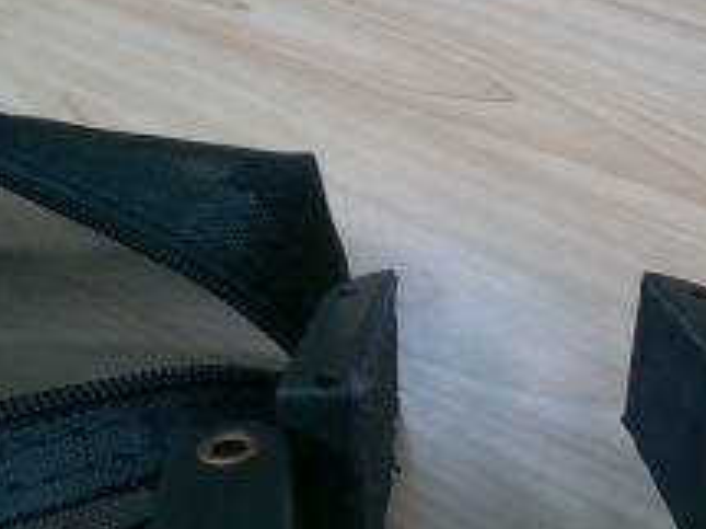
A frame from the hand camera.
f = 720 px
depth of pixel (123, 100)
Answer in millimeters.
226 mm
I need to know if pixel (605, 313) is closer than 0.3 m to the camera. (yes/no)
yes
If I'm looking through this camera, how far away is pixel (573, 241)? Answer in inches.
6.4 in
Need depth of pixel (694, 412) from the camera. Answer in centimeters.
7.9 cm
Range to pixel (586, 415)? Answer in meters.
0.138 m
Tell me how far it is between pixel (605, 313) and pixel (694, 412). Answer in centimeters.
7.3 cm
